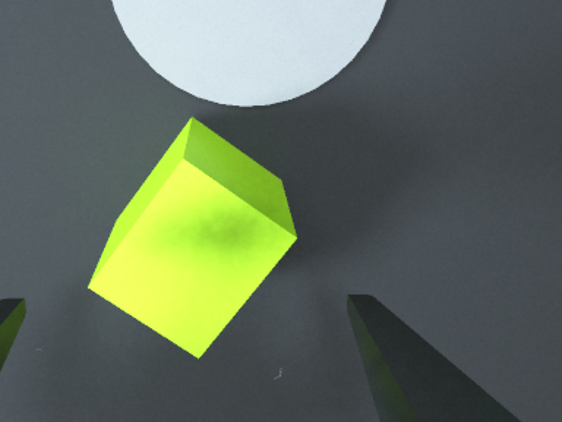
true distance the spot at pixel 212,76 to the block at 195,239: 6.7 cm
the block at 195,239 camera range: 20.1 cm
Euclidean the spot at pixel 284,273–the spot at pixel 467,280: 7.1 cm
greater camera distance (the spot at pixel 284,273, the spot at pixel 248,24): the spot at pixel 284,273
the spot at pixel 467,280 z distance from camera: 27.7 cm
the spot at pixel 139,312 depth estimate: 20.7 cm
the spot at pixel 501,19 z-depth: 24.4 cm
